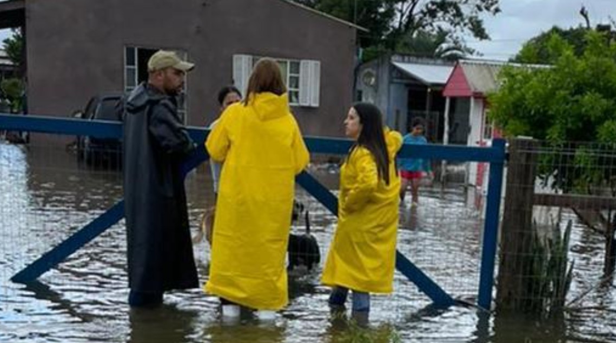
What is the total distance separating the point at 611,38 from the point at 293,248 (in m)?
4.05

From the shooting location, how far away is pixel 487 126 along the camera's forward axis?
19471 mm

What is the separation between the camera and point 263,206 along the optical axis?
4.83 meters

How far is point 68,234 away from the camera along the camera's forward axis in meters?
7.67

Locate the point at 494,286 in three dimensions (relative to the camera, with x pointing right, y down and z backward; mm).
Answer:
(1615, 992, -5824)

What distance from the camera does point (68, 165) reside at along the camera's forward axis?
6.36 meters

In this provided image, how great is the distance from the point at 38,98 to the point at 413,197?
1242 cm

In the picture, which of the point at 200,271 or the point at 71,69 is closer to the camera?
the point at 200,271

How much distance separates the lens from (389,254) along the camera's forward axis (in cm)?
527

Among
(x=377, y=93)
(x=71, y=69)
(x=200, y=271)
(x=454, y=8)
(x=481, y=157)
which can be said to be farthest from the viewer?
(x=454, y=8)

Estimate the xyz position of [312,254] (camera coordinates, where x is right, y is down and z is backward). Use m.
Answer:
(0.05, 0.83, -6.86)

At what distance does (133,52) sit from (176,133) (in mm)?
15545

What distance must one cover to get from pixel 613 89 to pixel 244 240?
3.95 m

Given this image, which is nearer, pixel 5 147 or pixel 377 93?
pixel 5 147

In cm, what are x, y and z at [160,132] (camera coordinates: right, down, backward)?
(-106, -28, -495)

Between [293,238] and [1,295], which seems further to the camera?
[293,238]

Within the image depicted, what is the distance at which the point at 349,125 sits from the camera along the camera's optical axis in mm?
5212

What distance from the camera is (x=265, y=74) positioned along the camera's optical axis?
189 inches

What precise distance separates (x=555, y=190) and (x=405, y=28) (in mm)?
37356

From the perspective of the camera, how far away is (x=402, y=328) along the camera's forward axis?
206 inches

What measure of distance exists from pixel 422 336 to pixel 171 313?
193 centimetres

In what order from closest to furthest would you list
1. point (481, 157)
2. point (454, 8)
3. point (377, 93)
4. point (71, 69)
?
point (481, 157), point (71, 69), point (377, 93), point (454, 8)

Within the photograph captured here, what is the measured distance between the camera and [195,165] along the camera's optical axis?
5.50 m
